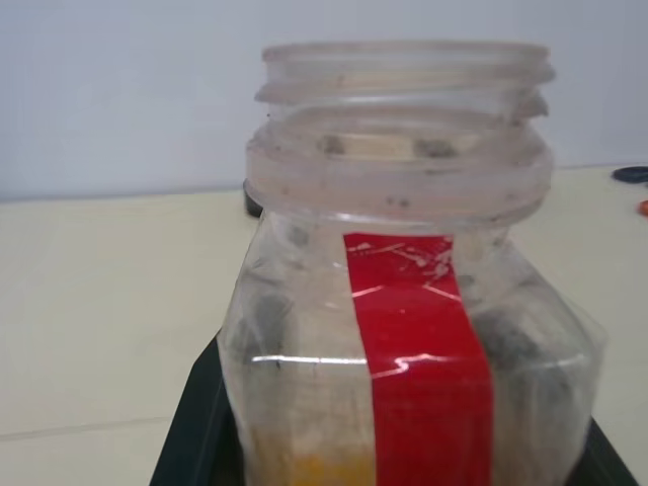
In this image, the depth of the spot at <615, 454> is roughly 0.067 meters.
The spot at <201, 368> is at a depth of 0.070 meters.
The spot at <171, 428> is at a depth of 0.068 meters.
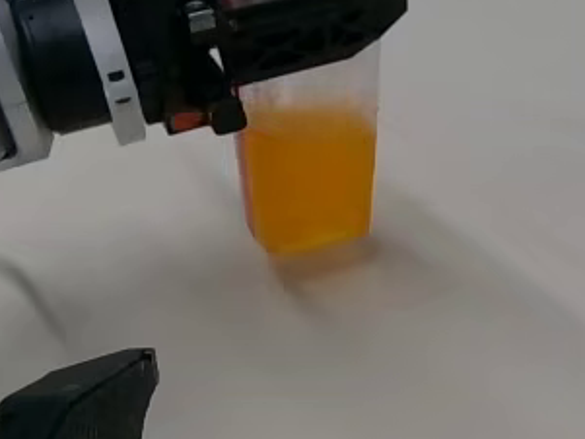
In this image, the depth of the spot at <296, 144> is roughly 0.327 meters.
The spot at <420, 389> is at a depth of 0.296 meters.
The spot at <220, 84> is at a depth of 0.291 meters.
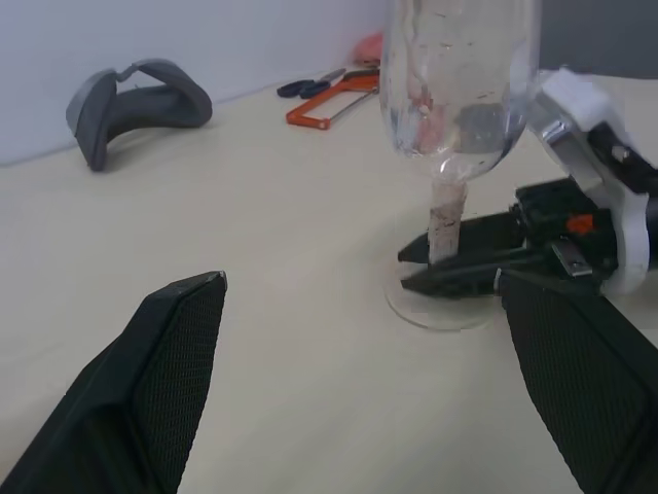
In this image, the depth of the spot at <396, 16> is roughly 0.161 meters.
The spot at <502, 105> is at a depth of 0.163 meters.
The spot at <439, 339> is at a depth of 0.230 meters.
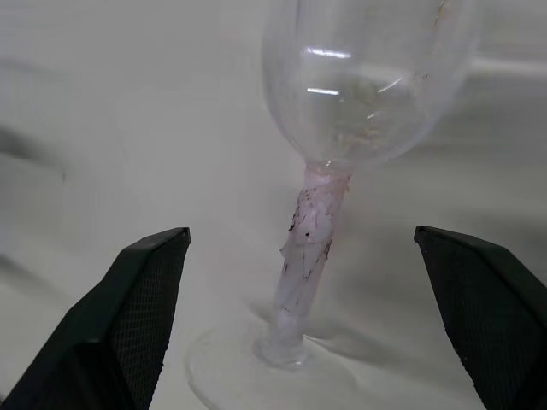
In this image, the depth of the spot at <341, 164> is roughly 0.113 meters.
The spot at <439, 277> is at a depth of 0.090 meters.
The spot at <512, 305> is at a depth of 0.064 meters.
